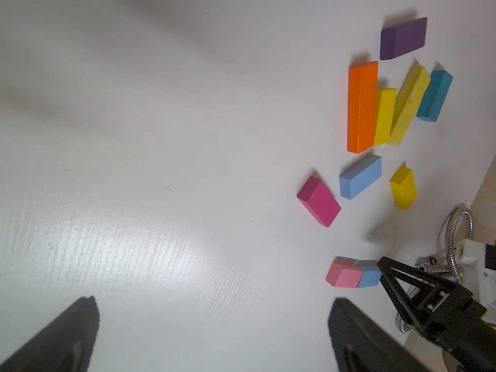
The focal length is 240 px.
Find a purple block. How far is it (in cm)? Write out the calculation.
Pixel: (403, 39)
Edge pixels: (399, 24), (407, 52)
Apparent size = √((407 - 399)² + (52 - 24)²) = 29 px
Actual size ≈ 3.0 cm
Distance = focal length × actual size / apparent size = 240 × 3.0 / 29 = 24.8 cm
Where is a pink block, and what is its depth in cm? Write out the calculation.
Pixel: (316, 198)
Edge pixels: (309, 210), (330, 192)
Apparent size = √((330 - 309)² + (210 - 192)²) = 28 px
Actual size ≈ 3.2 cm
Distance = focal length × actual size / apparent size = 240 × 3.2 / 28 = 27.4 cm
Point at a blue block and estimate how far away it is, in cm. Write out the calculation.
Pixel: (364, 172)
Edge pixels: (340, 191), (381, 160)
Apparent size = √((381 - 340)² + (191 - 160)²) = 51 px
Actual size ≈ 6.5 cm
Distance = focal length × actual size / apparent size = 240 × 6.5 / 51 = 30.6 cm
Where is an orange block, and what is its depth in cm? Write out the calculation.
Pixel: (364, 72)
Edge pixels: (348, 107), (375, 108)
Apparent size = √((375 - 348)² + (108 - 107)²) = 27 px
Actual size ≈ 3.0 cm
Distance = focal length × actual size / apparent size = 240 × 3.0 / 27 = 26.7 cm
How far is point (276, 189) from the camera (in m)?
0.25
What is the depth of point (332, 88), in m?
0.25
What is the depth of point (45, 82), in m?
0.14
